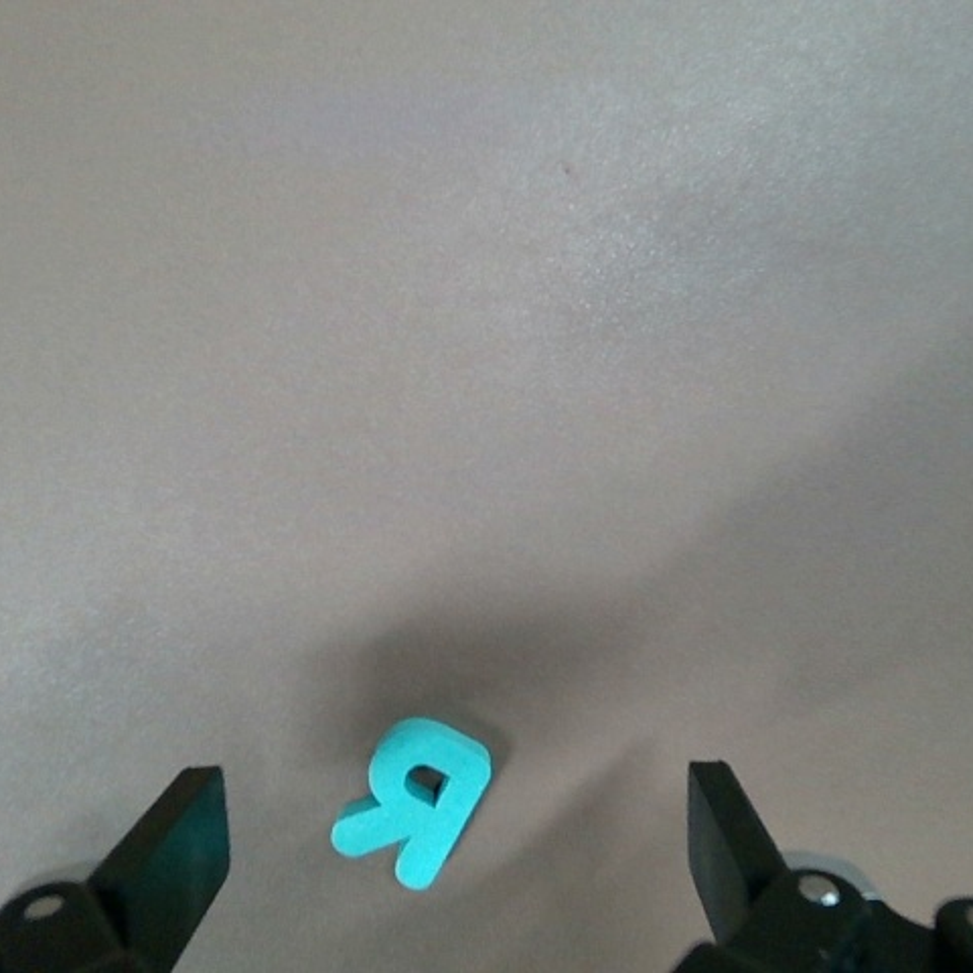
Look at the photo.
To line the gripper up with the teal uppercase letter at column 410, row 815, it needs to move 12 mm to the left.
The approach depth from the fingertips to the teal uppercase letter at column 410, row 815 is about 9 mm.
The gripper's vertical error to the teal uppercase letter at column 410, row 815, expressed in its own frame, is 14 mm down.
